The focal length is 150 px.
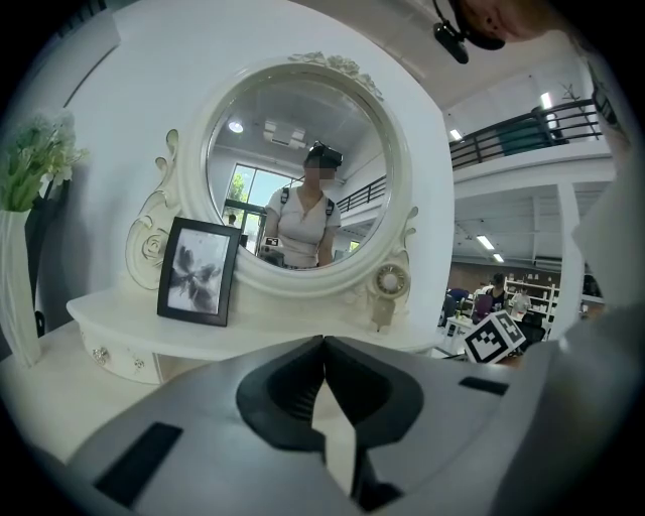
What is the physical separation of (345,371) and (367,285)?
26.8 centimetres

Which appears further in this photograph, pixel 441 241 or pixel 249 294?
pixel 441 241

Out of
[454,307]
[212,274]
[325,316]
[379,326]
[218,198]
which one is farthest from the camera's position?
[454,307]

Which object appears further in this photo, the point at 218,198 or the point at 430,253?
the point at 430,253

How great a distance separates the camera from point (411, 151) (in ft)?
1.40

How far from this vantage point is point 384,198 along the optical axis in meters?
0.38

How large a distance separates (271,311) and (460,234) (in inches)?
169.94

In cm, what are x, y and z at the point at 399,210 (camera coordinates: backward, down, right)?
(-35.4, -12.5, 20.0)

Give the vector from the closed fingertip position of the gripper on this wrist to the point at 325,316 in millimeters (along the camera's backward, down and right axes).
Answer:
(-208, 73, 0)

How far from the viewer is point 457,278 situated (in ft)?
10.79

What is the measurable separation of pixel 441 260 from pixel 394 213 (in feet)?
1.22

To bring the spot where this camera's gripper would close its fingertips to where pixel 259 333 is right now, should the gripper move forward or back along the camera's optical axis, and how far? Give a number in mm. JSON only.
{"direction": "forward", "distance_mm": 109}

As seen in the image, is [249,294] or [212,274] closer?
[212,274]

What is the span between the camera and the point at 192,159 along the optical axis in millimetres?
193

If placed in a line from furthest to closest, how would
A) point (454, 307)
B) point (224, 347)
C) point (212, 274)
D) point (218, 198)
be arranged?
1. point (454, 307)
2. point (218, 198)
3. point (212, 274)
4. point (224, 347)

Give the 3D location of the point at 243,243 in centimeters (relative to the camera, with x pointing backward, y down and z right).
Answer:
(-25.8, -2.9, -14.2)

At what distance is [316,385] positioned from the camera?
0.09m

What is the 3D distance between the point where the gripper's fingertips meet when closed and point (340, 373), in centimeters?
3.3

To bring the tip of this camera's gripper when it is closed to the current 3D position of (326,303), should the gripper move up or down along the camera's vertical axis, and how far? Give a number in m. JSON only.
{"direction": "down", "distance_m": 0.042}

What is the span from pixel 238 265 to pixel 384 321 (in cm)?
29.3

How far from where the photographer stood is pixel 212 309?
0.639ft

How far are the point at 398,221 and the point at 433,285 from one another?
0.35 metres

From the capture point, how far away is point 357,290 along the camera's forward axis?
32.9cm

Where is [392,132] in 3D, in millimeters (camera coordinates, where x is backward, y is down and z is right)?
(-349, -375, 210)

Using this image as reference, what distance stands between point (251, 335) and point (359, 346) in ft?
0.61

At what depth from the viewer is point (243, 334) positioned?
201mm

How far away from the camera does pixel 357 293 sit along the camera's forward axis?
331mm
